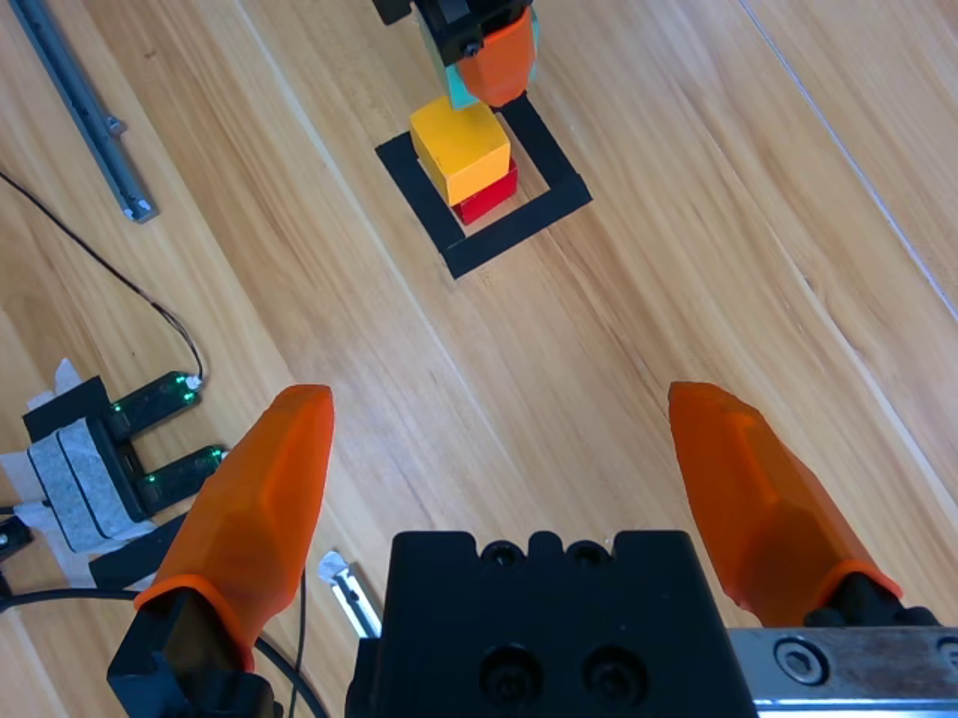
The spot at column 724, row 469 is 24.7 cm above the table.
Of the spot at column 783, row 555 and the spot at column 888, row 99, the spot at column 888, row 99 is lower.
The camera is 36.7 cm above the table.
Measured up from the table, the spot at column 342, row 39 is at 0.0 cm.
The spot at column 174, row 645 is 29.0 cm above the table.
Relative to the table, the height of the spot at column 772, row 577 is 26.0 cm.
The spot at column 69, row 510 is 2.0 cm above the table.
